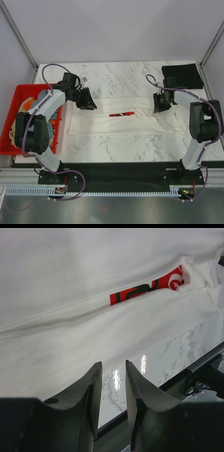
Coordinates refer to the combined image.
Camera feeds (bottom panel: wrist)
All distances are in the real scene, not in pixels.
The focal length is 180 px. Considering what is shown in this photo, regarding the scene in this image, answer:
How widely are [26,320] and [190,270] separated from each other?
28.1cm

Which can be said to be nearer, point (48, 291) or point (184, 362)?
point (48, 291)

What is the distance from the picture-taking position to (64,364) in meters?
0.253

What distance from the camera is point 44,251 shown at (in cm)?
18.0

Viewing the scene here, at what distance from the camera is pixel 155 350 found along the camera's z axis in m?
0.377

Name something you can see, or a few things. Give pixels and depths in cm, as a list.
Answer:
- black rail (214, 363): 61.9 cm

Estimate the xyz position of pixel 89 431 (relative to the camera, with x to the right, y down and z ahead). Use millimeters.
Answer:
(-9, 37, 74)

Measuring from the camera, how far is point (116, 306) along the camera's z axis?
10.29 inches

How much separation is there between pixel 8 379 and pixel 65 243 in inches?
6.50

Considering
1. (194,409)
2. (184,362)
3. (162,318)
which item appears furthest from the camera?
(184,362)

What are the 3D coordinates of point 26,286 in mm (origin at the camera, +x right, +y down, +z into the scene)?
(-86, -54, 184)

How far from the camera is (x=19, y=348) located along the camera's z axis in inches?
8.13

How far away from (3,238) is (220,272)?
1.373ft

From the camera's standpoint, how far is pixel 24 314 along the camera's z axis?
7.65 inches

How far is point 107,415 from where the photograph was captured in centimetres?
37.6

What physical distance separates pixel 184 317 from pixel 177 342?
2.46 inches

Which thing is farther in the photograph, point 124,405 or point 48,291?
point 124,405

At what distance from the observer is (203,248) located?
328 millimetres
